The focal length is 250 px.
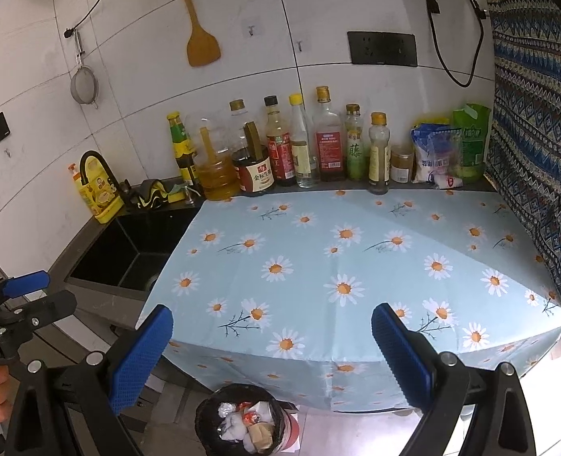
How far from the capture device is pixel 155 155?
744mm

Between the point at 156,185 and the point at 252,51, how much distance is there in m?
0.516

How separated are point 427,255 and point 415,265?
0.038 m

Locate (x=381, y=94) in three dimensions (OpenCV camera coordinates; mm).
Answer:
(257, -338, 521)

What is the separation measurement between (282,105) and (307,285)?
0.456 meters

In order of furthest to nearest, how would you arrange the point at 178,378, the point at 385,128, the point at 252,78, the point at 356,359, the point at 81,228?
the point at 178,378, the point at 81,228, the point at 252,78, the point at 385,128, the point at 356,359

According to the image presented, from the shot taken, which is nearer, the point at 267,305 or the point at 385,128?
the point at 267,305

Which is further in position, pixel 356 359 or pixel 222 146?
pixel 222 146

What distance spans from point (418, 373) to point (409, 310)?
318mm

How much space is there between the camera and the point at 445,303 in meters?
0.321

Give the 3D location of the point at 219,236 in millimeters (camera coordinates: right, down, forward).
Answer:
(-139, 20, 554)

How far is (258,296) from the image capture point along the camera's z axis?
16.15 inches

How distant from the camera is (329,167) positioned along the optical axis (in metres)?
0.626

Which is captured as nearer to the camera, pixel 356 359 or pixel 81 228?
pixel 356 359

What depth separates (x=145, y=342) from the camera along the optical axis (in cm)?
8.1

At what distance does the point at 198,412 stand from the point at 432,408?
0.692 meters

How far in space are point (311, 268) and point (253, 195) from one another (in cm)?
30.2

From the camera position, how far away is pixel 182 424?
853 millimetres

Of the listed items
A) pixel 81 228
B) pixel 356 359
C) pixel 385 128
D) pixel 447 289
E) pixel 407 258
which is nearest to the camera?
pixel 356 359

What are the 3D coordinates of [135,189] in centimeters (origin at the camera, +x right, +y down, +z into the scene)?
(-53.5, -14.8, 80.0)

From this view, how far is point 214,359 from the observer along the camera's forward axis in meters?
0.400

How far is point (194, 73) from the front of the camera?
21.71 inches

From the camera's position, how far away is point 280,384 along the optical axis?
43.8 cm
